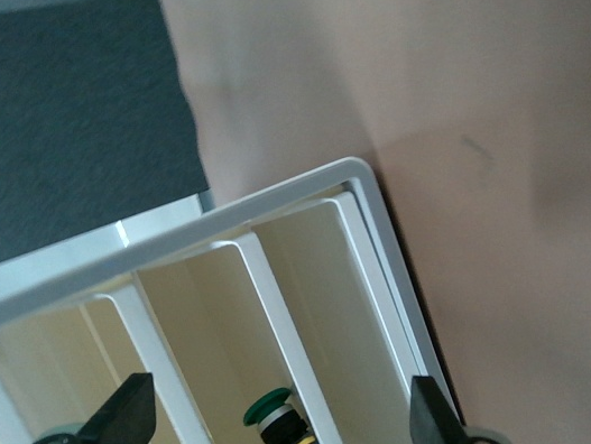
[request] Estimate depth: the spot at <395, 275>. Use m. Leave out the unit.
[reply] 0.273
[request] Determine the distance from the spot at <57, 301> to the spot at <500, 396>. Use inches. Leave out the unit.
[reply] 9.4
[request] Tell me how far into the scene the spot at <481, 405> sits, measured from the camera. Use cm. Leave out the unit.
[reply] 25.8
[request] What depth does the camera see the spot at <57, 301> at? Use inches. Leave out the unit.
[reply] 8.1
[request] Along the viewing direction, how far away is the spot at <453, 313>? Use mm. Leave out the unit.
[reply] 251
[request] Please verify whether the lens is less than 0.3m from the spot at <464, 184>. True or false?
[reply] True.
